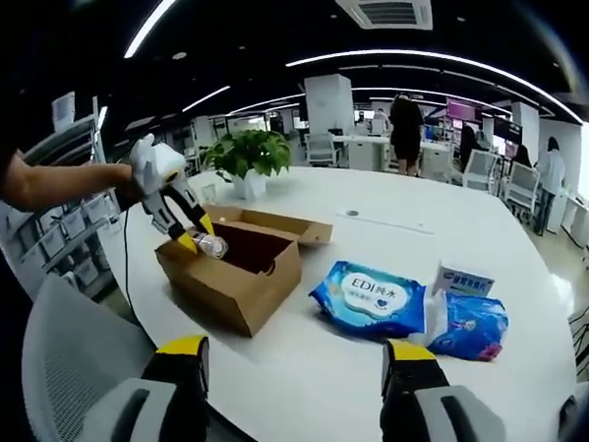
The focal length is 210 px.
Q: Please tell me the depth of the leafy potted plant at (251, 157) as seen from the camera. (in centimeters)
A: ~77.3 cm
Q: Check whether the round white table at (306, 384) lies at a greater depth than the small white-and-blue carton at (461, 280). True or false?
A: false
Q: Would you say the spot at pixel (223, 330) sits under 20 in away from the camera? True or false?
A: true
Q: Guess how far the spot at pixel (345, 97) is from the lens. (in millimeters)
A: ~4967 mm
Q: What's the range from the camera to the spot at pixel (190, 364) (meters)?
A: ~0.068 m
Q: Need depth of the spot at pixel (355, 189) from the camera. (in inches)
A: ~33.2 in
